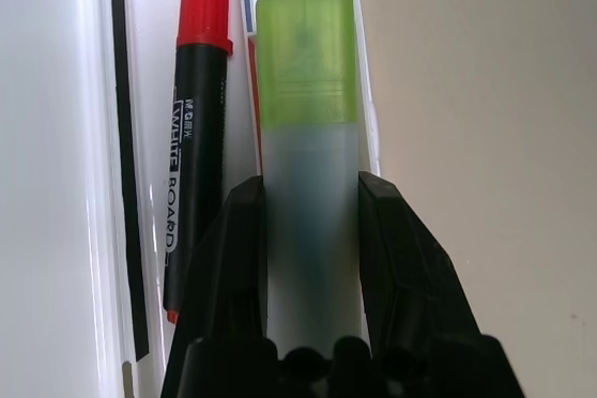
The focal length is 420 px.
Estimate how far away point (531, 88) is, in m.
0.142
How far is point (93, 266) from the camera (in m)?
0.134
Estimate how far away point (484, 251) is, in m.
0.139
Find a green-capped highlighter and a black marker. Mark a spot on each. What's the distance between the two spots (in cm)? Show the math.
Green-capped highlighter: at (305, 27), depth ≈ 10.3 cm
Black marker: at (203, 44), depth ≈ 13.8 cm
Gap across the image ≈ 3.2 cm
Depth gap = 13.8 - 10.3 = 3.5 cm
Total distance = √(gap across the image² + depth gap²) = √(3.2² + 3.5²) = 4.7 cm
